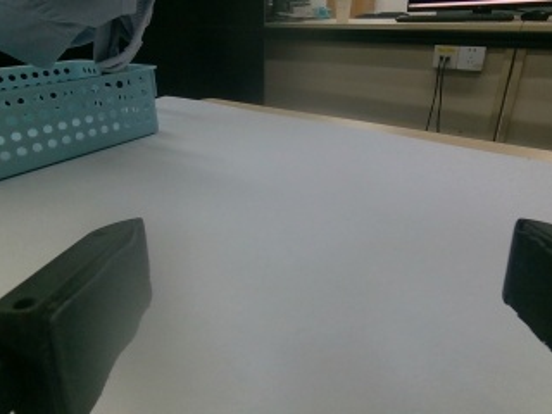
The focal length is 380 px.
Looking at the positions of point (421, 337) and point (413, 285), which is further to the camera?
point (413, 285)

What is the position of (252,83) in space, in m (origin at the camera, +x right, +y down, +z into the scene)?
(-0.087, -0.471, 1.436)

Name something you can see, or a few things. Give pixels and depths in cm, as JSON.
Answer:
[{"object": "basket", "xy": [31, 111], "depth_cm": 38.4}, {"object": "cloth", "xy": [57, 26], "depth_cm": 34.8}]

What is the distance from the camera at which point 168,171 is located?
1.262 feet

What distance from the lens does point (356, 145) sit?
425 millimetres

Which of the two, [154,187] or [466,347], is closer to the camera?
[466,347]

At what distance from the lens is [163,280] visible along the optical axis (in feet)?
0.766

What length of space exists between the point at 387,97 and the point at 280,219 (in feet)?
4.481

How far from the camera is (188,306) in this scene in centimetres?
21.2

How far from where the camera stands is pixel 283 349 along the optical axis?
18.3 centimetres

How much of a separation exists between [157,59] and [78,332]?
1142 millimetres

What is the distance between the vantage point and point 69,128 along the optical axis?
0.417 m

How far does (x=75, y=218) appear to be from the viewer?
0.310 metres

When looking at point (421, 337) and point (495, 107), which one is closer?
point (421, 337)

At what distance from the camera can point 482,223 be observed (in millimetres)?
270

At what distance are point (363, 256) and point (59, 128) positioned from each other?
35.2cm

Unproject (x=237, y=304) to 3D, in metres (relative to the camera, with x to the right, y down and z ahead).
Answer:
(-0.021, 0.055, 0.212)

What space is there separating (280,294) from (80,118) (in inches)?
13.16
